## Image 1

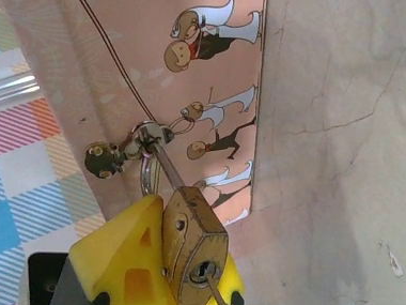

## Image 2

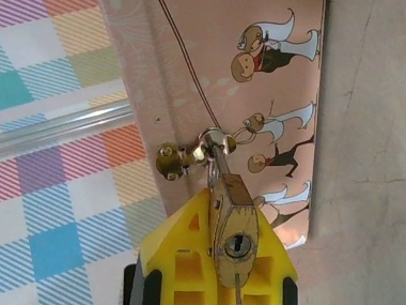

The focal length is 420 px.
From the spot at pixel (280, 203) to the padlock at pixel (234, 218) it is 0.121 meters.
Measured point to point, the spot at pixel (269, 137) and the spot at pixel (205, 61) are 0.056 meters apart.
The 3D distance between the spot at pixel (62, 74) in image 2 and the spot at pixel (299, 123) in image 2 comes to 0.663 meters.
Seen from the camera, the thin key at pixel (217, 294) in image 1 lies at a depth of 0.133 meters.
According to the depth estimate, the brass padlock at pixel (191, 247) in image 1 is 0.128 meters from the camera.
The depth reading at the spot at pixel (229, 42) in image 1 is 0.163 meters.
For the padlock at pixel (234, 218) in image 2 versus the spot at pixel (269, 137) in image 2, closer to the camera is the padlock at pixel (234, 218) in image 2.
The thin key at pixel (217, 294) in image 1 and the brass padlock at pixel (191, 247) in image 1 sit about 0.019 meters from each other.
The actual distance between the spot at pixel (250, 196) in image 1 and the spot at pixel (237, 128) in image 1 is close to 0.073 meters.
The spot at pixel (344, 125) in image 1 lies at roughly 0.138 meters from the camera.
